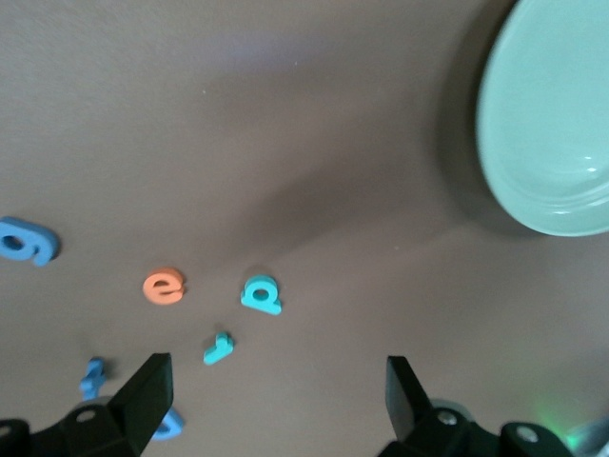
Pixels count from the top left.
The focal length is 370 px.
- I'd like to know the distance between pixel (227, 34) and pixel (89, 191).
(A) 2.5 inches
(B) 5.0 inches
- B
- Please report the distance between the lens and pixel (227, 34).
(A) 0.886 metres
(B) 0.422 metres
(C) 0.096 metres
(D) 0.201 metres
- D
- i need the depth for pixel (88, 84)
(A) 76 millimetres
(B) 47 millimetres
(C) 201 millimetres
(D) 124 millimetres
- C
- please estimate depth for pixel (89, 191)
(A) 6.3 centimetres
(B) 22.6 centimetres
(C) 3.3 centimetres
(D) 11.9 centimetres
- B
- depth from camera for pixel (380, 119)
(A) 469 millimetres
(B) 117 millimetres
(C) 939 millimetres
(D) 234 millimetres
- D
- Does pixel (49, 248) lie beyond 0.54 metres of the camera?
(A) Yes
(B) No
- B
